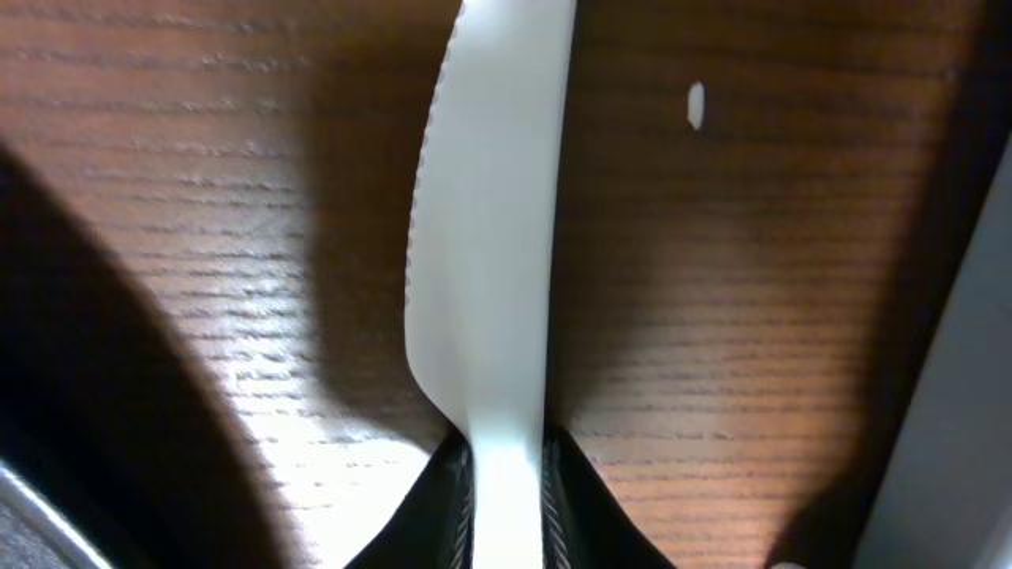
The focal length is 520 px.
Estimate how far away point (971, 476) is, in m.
0.089
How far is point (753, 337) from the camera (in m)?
0.093
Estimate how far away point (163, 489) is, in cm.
9.4
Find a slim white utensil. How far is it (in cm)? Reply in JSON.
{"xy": [483, 214], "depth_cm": 7.9}
